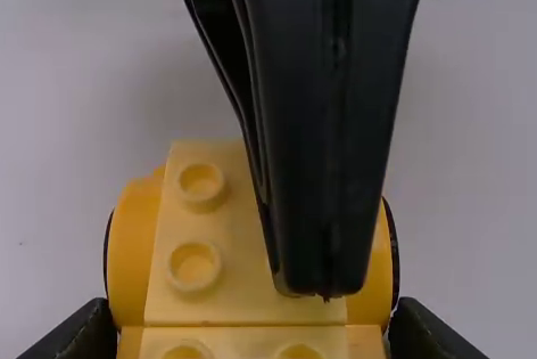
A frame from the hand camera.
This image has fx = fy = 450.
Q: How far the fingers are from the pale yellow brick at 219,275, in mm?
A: 29
